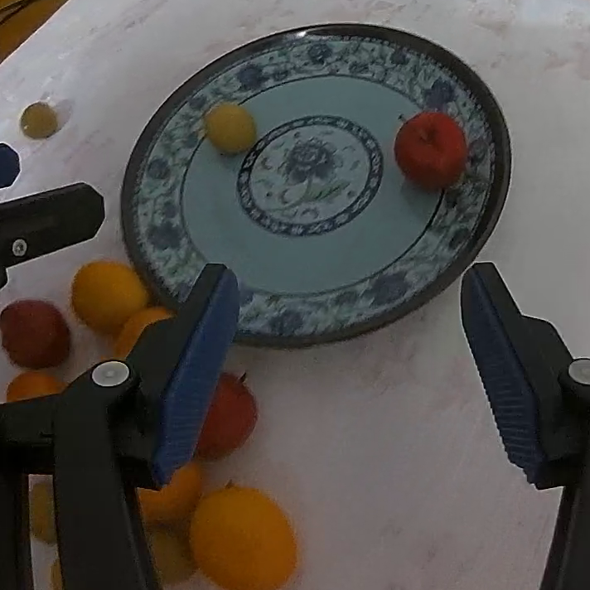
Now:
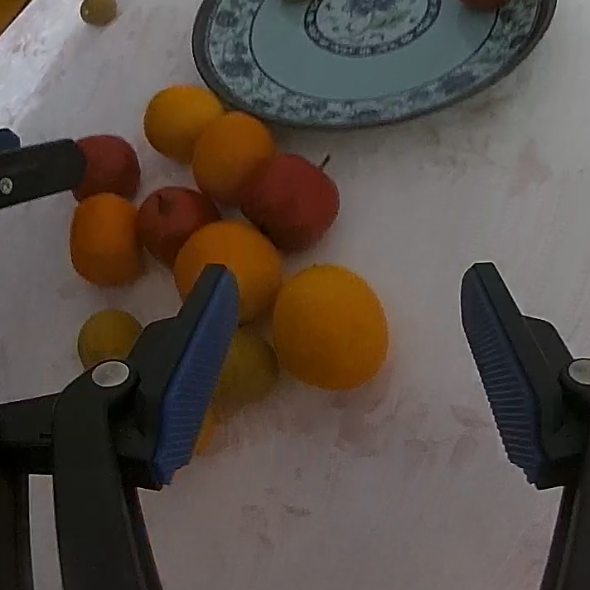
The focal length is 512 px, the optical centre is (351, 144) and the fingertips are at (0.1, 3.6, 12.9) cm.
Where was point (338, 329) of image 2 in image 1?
[251, 538]
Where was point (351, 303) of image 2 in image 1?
[264, 519]
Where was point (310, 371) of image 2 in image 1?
[224, 573]
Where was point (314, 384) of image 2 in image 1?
[227, 587]
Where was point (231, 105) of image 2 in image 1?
[154, 296]
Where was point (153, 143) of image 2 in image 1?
[81, 317]
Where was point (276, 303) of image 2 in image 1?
[194, 511]
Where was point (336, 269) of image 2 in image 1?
[250, 490]
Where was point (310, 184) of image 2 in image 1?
[229, 394]
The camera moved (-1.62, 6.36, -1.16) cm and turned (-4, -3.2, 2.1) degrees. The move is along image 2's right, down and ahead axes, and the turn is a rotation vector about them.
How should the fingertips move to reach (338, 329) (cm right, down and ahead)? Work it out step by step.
Match in image 1: (251, 538)
Lens distortion: too large to triangulate
Depth by eye: about 13.3 cm
Right of the camera: about -0.4 cm
Down from the camera: about 5.0 cm
Offset = (right, down, depth) - fingertips = (-0.4, 5.0, 13.3) - (0.1, 3.6, 12.9) = (-0.5, 1.4, 0.4) cm
Between the fingers? maybe
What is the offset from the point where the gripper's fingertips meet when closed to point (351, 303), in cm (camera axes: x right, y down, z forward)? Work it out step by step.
Match in image 1: (264, 519)
Lens distortion: too large to triangulate
Depth by eye: about 13.8 cm
Right of the camera = (x - centre x) * depth / focal length = (351 - 351) * 13.8 / 512 = 0.0 cm
Down from the camera = (y - centre y) * depth / focal length = (303 - 144) * 13.8 / 512 = 4.3 cm
Offset = (right, down, depth) - fingertips = (0.0, 4.3, 13.8) - (0.1, 3.6, 12.9) = (-0.1, 0.7, 0.9) cm
Between the fingers? maybe
